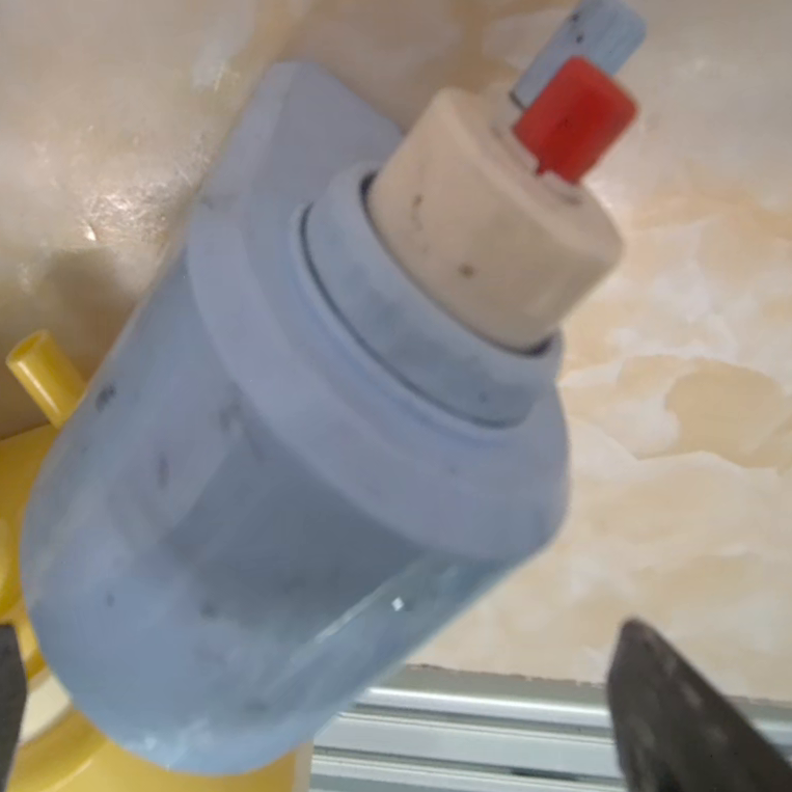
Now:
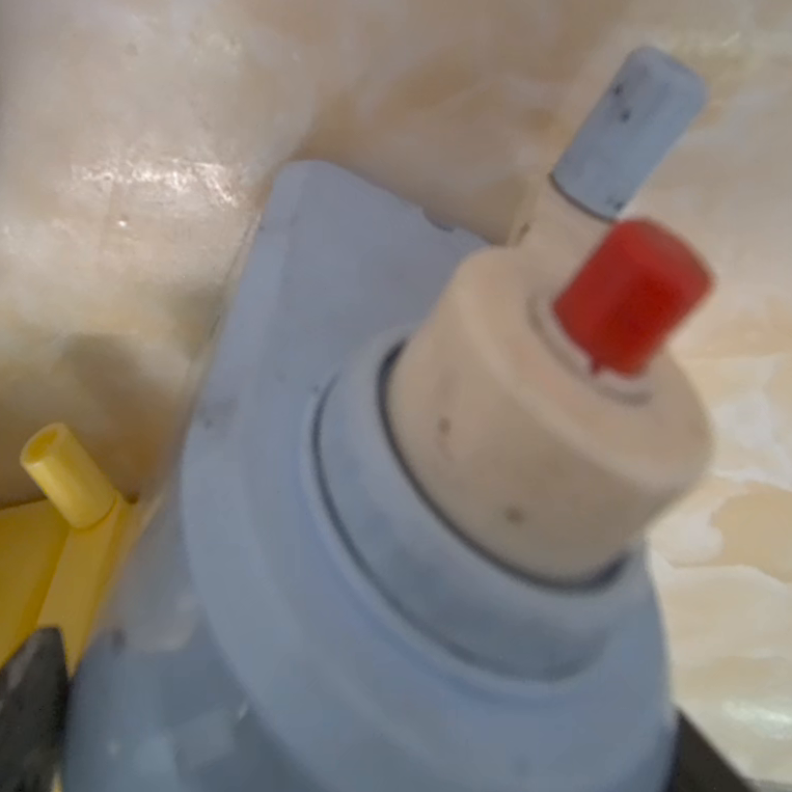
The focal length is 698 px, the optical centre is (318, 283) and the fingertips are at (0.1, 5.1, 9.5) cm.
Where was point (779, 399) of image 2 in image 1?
[711, 266]
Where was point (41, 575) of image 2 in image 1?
[27, 484]
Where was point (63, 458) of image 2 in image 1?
[45, 358]
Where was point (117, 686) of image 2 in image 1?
[99, 440]
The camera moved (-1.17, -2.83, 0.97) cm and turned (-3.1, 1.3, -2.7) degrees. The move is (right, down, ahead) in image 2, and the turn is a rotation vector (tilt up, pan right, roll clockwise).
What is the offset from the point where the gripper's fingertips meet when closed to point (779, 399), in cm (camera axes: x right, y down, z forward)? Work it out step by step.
Same point in image 1: (711, 266)
Lens distortion: small
Corrected for the turn = (711, 266) rotated by (3.1, -1.3, 2.7) degrees = (692, 247)
Parallax in y = 247 - 399 = -152 px
Pixels from centre = 247 - 283 = -36 px
Depth = (focal length * move down - pixels from centre * move ahead) / parallax = (698 * (-2.83) - (-36) * 0.97) / (-152) = (-1975.34 - (-34.92)) / (-152) = -1940.42 / (-152) = 12.8 cm
Right of the camera = (x - centre x) * depth / focal length = (779 - 318) * 12.8 / 698 = 8.5 cm
Down from the camera = (y - centre y) * depth / focal length = (399 - 283) * 12.8 / 698 = 2.1 cm
From the fingertips = (right, down, depth) - fingertips = (8.5, 2.1, 12.8) - (0.1, 5.1, 9.5) = (8.4, -3.0, 3.3) cm
Between the fingers? no
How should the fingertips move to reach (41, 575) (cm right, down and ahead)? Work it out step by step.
Same point in image 1: (27, 484)
Lens distortion: small
Corrected for the turn = (27, 484) rotated by (3.1, -1.3, 2.7) degrees = (4, 431)
Parallax in y = 431 - 575 = -144 px
Pixels from centre = 431 - 283 = 148 px
Depth = (focal length * move down - pixels from centre * move ahead) / parallax = (698 * (-2.83) - 148 * 0.97) / (-144) = (-1975.34 - 143.56) / (-144) = -2118.9 / (-144) = 14.7 cm
Right of the camera: about -5.9 cm
Down from the camera: about 5.8 cm
From the fingertips = (right, down, depth) - fingertips = (-5.9, 5.8, 14.7) - (0.1, 5.1, 9.5) = (-6.0, 0.7, 5.2) cm
Between the fingers? no
